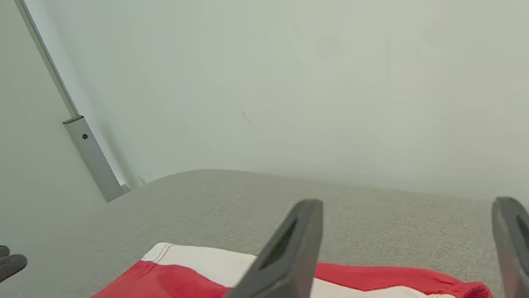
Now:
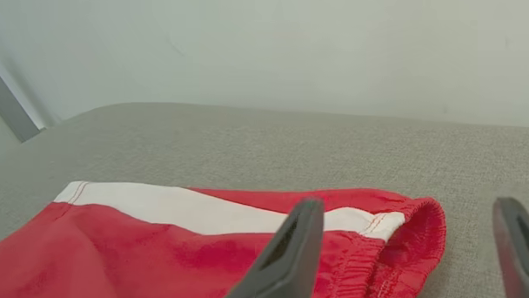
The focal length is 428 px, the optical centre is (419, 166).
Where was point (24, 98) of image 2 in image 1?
[112, 157]
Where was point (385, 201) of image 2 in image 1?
[438, 283]
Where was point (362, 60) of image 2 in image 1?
[417, 140]
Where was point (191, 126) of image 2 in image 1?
[261, 196]
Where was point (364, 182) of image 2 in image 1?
[416, 260]
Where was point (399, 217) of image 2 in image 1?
out of view
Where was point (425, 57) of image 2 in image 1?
[475, 140]
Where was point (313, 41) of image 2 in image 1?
[373, 121]
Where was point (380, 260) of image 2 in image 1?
out of view
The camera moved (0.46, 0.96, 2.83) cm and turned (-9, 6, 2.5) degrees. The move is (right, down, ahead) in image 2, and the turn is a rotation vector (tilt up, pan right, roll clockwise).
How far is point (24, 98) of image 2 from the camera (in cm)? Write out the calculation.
In image 1: (112, 157)
Lens distortion: too large to triangulate
Estimated depth ≈ 88.9 cm
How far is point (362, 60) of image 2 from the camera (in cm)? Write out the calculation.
In image 1: (417, 140)
Lens distortion: small
Corrected for the turn = (417, 140) rotated by (9, -6, -2.5) degrees = (369, 72)
Disparity in y = 72 - 60 = 12 px
Pixels from centre = 72 - 166 = -94 px
Depth = (focal length × move down - pixels from centre × move ahead) / disparity = (428 × 0.96 - (-94) × 2.83) / 12 = (410.88 - (-266.02)) / 12 = 676.9 / 12 = 56.4 cm
